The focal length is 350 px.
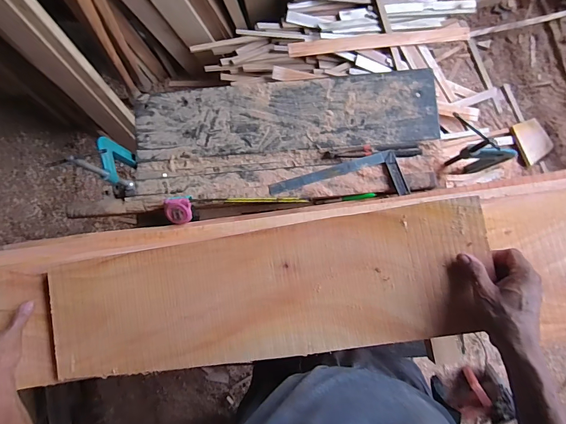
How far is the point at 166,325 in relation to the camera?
1.835ft

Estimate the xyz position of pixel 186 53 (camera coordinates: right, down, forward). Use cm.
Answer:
(-40.6, -66.9, 147.3)

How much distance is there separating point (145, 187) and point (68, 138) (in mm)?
1041

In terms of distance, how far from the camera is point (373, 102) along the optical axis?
35.11 inches

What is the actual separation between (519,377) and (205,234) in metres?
0.54

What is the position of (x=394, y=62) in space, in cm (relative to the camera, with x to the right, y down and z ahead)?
(45.6, -61.3, 143.6)

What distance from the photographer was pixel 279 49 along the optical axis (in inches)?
55.02

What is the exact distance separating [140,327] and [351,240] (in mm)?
366

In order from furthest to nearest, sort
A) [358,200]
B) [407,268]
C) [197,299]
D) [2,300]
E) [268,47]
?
[268,47] > [358,200] > [2,300] > [197,299] > [407,268]

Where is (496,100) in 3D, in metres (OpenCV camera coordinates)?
(0.973, -0.506, 1.594)

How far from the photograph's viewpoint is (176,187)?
85.6 cm

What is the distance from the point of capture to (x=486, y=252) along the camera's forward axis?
18.84 inches

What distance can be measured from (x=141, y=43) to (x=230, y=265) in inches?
51.07

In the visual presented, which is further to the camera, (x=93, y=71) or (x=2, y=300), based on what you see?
(x=93, y=71)

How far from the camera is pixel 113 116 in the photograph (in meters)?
1.34

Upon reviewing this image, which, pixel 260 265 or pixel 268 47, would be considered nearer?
pixel 260 265

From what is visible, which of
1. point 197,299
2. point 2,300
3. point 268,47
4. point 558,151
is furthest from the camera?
point 558,151

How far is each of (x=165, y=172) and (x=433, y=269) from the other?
2.238 ft

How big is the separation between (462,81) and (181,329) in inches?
65.35

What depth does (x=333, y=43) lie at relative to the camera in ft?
4.52

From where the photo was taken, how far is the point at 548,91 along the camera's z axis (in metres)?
1.61

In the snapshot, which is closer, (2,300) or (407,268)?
(407,268)

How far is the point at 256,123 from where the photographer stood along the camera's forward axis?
0.91 meters
